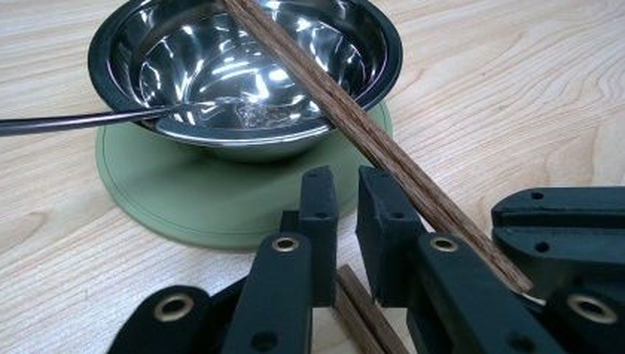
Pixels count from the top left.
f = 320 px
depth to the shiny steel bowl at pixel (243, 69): 18.1 centimeters
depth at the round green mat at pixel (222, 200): 15.0 centimeters
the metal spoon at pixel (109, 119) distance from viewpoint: 9.7 centimeters
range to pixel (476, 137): 18.9 centimeters
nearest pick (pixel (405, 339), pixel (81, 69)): Pixel (405, 339)
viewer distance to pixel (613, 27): 27.7 centimeters
